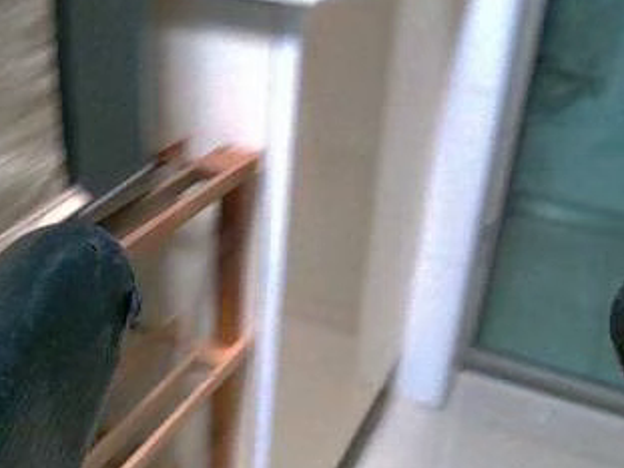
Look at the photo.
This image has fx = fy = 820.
need distance the point at (29, 370) to the point at (279, 386)
[cm] Number only.
Answer: 74.5
Is the point at (474, 89) nearer to the camera than the point at (253, 384), or the other way round?
Answer: point at (253, 384)
What's the depth to the point at (279, 386)? [cm] Number only.
Answer: 80.3
Depth of the point at (29, 370) from the viewer? [cm] Number only.
Answer: 7.1
Give me the depth of the point at (223, 119). [cm] Number only.
Answer: 64.6
